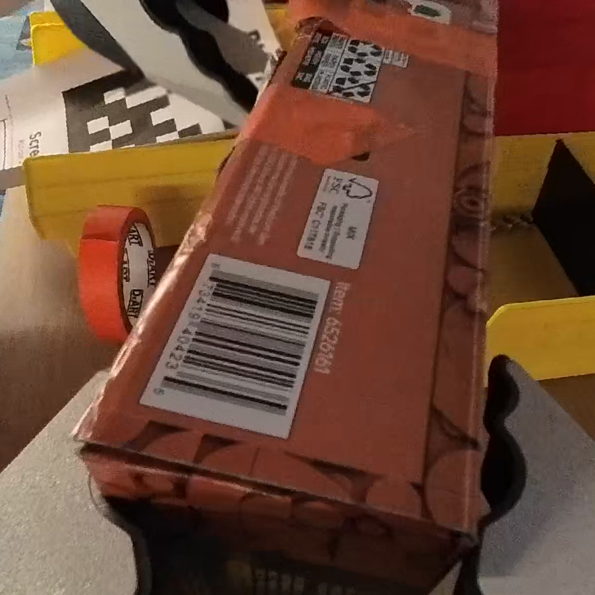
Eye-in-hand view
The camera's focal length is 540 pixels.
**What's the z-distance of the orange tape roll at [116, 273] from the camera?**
14.4 inches

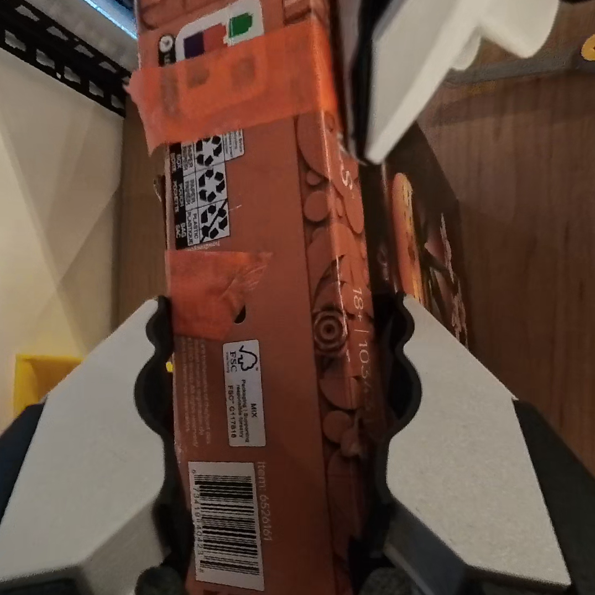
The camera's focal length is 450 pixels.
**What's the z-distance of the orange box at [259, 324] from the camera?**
4.7 inches

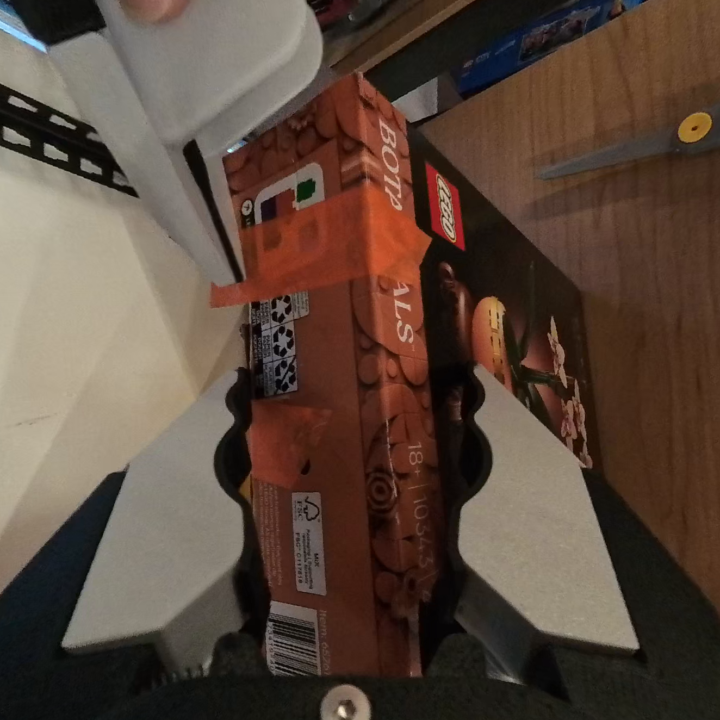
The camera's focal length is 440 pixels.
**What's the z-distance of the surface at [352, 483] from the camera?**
4.5 inches

